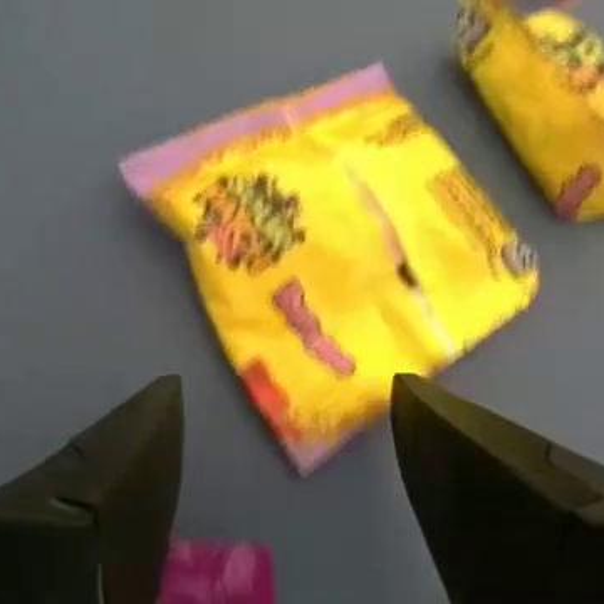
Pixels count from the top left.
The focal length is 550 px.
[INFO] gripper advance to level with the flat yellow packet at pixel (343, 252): 2.0 centimeters
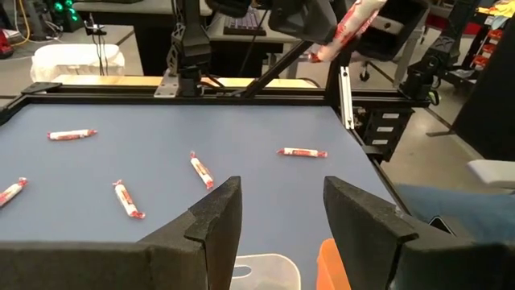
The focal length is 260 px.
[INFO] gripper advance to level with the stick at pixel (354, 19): 7.3 centimeters
